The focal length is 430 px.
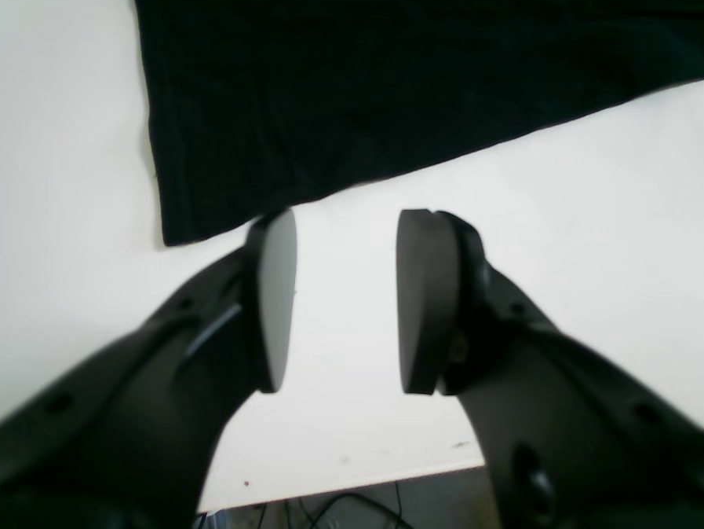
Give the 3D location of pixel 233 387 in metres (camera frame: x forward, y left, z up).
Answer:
(0.088, 0.025, -0.025)

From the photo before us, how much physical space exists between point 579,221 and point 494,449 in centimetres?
17.5

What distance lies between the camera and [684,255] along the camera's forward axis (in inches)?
8.21

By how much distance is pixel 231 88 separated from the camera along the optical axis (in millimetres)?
272

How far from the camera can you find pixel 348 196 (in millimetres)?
246

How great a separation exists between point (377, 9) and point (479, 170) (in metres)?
0.12

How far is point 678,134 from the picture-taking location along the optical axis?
219mm

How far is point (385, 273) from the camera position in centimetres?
23.4

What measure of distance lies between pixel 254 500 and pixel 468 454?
114 mm

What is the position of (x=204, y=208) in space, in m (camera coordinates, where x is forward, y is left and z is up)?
(0.258, 0.089, 0.034)

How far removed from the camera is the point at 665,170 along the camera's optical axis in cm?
21.7

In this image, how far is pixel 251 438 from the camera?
0.23m

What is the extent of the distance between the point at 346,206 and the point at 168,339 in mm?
180

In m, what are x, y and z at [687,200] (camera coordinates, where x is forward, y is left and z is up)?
(0.213, -0.169, 0.032)

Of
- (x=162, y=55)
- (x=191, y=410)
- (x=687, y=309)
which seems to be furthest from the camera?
(x=162, y=55)

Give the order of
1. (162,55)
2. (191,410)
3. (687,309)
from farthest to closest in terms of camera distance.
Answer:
(162,55), (687,309), (191,410)

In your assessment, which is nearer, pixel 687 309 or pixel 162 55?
pixel 687 309

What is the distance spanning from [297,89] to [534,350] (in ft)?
0.78

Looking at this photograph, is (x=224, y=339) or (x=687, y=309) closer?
(x=224, y=339)

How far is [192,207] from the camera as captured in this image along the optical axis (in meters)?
0.26

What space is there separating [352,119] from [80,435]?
228mm

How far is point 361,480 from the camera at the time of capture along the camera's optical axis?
0.21 metres

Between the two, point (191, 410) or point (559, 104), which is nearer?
point (191, 410)
